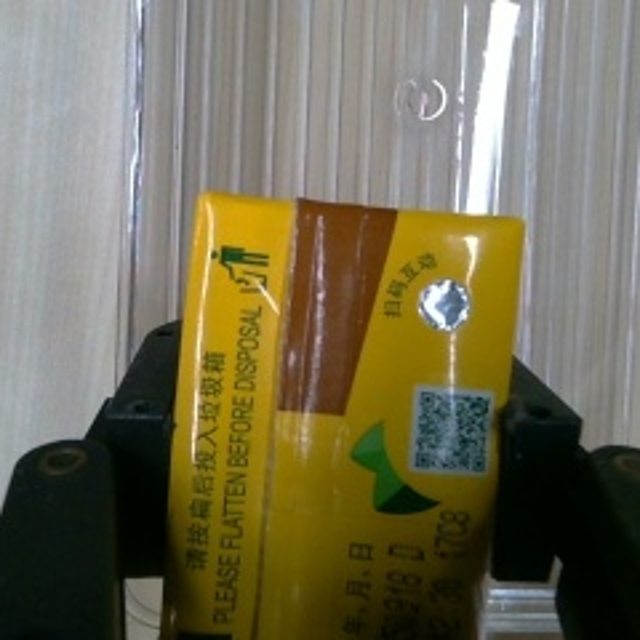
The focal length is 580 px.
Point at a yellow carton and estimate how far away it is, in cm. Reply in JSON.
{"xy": [350, 305], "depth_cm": 7.1}
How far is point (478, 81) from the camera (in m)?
0.186
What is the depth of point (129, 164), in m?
0.180
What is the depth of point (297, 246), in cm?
7.2
